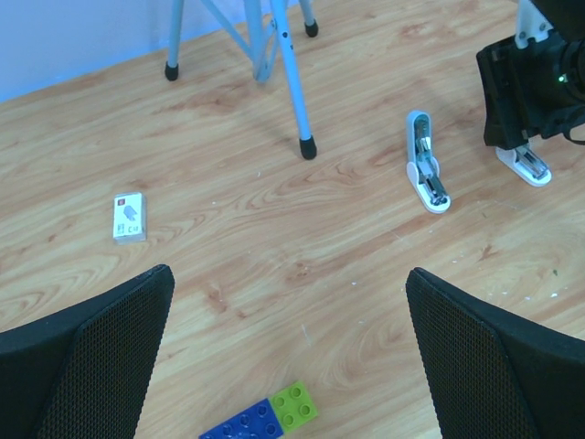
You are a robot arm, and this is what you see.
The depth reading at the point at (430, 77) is 550mm.
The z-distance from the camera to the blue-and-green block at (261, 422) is 320mm.
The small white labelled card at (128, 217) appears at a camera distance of 434mm.
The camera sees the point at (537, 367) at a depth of 70mm.
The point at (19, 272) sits 423mm from the camera.
